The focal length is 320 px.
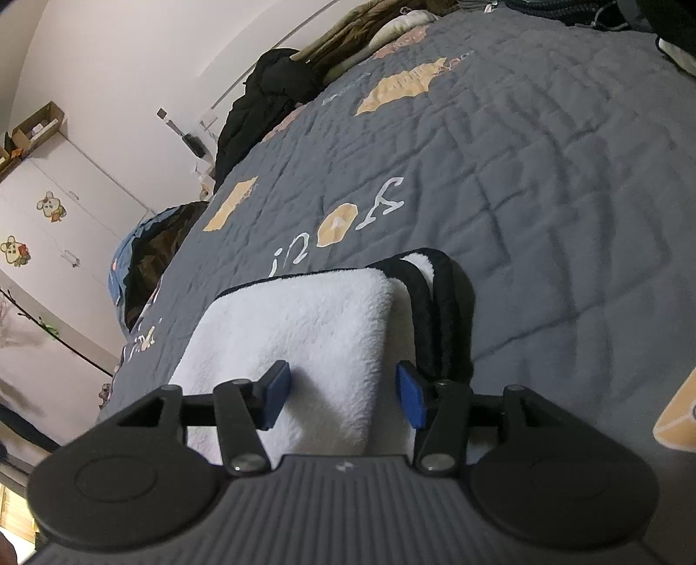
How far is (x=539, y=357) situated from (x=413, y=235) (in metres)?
0.142

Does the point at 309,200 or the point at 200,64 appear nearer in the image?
the point at 309,200

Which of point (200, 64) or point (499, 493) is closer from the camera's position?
point (499, 493)

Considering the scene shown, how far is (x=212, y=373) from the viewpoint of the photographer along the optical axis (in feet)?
0.612

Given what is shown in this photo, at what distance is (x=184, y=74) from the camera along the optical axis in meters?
1.373

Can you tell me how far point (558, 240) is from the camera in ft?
0.505

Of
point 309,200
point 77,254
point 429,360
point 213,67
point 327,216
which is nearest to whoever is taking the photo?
point 429,360

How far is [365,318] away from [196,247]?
75.5cm

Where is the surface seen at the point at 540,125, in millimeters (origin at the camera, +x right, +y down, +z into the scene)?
(169, -142, 212)

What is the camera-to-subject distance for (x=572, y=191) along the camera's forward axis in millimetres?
161

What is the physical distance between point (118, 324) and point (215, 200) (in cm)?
136.5

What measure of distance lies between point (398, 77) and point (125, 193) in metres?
2.354

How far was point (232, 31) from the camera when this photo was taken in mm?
1182

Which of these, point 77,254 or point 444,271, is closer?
point 444,271

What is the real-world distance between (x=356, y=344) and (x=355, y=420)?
3.2cm

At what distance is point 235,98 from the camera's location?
1.465 metres

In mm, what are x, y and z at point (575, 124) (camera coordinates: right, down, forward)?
(186, -133, 183)

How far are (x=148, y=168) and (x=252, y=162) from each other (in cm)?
151.4

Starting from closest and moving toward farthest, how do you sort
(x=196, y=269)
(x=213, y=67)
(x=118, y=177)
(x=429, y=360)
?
(x=429, y=360) < (x=196, y=269) < (x=213, y=67) < (x=118, y=177)

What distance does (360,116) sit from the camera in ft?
1.795

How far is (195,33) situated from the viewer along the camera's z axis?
117.6 cm

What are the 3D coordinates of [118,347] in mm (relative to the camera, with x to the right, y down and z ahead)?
(-1483, 368, 1729)

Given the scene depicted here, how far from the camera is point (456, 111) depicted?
32.3 centimetres
